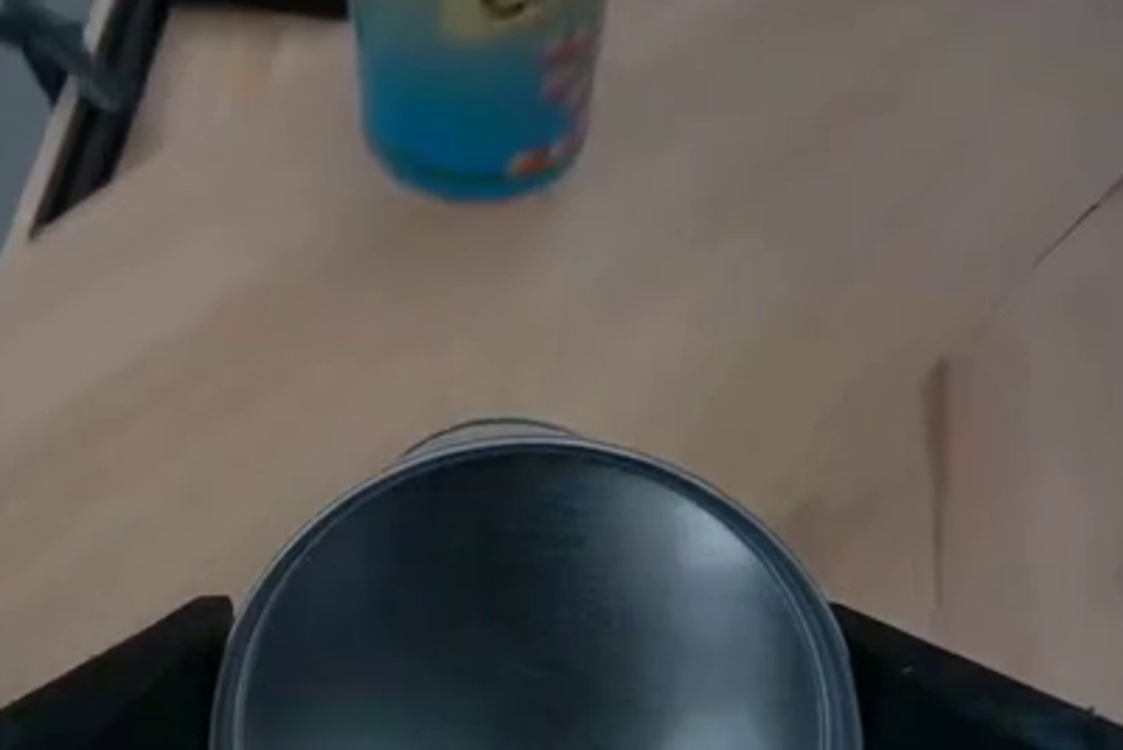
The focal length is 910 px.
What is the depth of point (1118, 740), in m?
0.071
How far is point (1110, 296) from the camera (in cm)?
40.9
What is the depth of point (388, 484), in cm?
9.6
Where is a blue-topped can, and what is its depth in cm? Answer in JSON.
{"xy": [478, 46], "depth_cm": 20.9}
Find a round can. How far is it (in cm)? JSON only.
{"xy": [540, 726], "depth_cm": 9.3}
